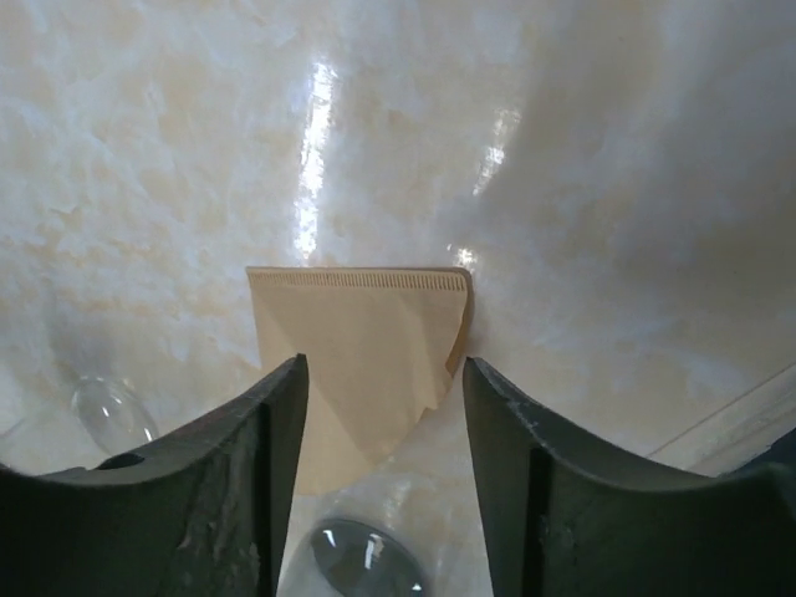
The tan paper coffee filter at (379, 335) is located 7 cm from the end effector's fingertips.
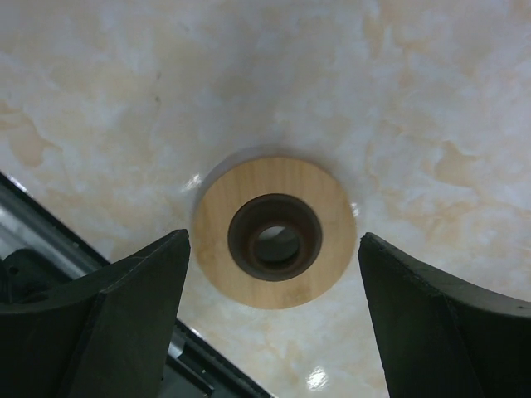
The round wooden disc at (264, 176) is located 8 cm from the end effector's fingertips.
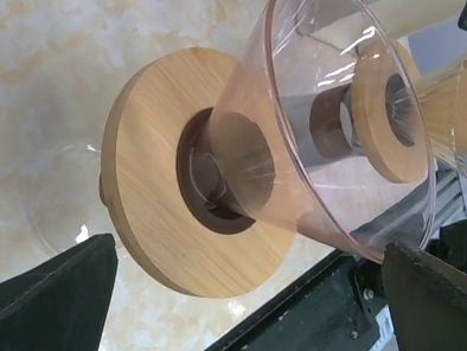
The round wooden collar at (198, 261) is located 6 cm from the end effector's fingertips.
